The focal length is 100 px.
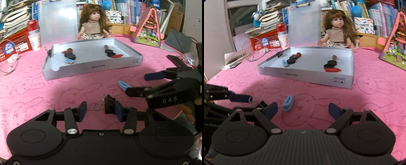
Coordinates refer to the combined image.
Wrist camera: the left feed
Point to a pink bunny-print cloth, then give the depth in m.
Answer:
(37, 89), 0.209 m

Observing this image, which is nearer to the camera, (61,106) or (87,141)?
(87,141)

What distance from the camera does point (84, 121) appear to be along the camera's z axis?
0.513 feet

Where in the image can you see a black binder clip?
(110, 106)

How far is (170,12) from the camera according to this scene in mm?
499

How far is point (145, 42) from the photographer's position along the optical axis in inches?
19.89

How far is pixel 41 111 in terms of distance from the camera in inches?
6.33

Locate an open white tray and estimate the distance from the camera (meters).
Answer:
(91,67), 0.252 meters

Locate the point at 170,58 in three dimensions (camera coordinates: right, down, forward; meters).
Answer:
(0.337, -0.117, 0.369)

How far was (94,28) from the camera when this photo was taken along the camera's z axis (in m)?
0.496

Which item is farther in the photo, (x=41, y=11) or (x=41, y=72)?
(x=41, y=11)

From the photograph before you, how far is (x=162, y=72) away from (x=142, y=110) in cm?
11.1

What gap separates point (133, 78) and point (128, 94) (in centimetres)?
8.5

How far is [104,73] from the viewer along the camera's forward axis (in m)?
0.263

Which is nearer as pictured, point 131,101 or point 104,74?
point 131,101

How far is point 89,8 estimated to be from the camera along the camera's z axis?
40.4cm

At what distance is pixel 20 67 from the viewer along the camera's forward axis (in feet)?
0.965

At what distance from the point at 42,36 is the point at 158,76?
1.884 ft

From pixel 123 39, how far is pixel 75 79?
466 millimetres

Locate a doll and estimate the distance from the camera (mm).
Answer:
[93,24], 480 mm

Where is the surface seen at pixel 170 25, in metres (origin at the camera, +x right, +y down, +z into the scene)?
(0.617, -0.492, 0.563)
